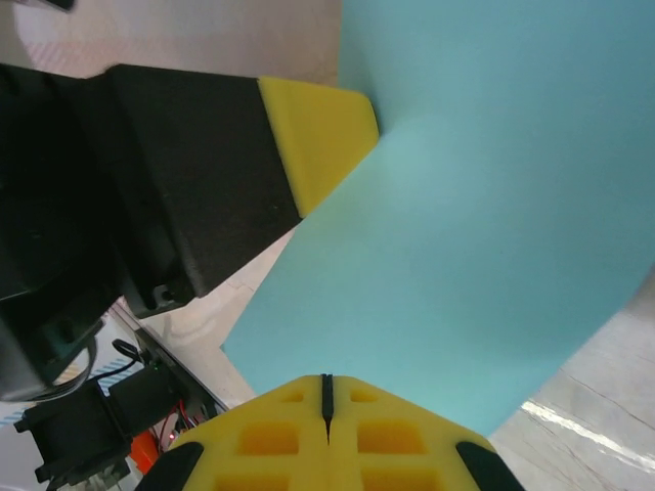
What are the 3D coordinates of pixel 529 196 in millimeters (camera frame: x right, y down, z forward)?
(50, -12, 96)

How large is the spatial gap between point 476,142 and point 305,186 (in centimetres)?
4.4

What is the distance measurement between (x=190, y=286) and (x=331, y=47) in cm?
8.3

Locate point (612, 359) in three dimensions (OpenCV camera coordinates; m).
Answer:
(0.070, 0.027, 0.096)

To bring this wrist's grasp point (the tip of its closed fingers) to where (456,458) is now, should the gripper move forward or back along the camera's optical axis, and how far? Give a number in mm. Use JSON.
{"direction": "back", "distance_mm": 34}

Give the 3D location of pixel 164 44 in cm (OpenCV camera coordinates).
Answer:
(-7.9, -10.2, 20.0)

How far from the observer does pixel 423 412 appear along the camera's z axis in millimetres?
72

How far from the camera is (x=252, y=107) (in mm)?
95

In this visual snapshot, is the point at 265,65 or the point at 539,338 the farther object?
the point at 265,65

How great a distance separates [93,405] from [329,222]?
366 mm

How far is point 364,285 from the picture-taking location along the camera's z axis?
155 mm

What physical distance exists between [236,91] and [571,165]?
0.251 ft

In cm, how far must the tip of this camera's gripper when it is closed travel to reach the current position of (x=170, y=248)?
5.6

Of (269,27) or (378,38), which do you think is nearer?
(378,38)

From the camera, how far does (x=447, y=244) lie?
119mm

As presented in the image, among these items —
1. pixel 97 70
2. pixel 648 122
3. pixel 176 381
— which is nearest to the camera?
pixel 648 122

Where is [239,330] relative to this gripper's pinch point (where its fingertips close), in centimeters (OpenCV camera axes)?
(-5.7, 2.2, 17.8)

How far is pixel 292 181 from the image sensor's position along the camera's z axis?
101mm

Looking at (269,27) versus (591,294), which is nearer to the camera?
(591,294)

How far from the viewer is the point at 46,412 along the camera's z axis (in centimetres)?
36.9

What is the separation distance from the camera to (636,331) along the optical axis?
0.090 meters

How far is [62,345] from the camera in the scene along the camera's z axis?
0.283 feet

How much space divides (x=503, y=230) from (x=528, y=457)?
7.7cm

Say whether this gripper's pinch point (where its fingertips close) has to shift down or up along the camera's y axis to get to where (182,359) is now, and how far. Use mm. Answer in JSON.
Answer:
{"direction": "down", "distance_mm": 85}

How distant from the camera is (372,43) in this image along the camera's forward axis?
0.112m

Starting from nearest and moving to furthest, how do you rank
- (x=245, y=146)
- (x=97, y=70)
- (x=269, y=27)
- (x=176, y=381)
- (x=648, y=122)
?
(x=648, y=122)
(x=245, y=146)
(x=269, y=27)
(x=97, y=70)
(x=176, y=381)

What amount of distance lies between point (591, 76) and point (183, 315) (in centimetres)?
34.4
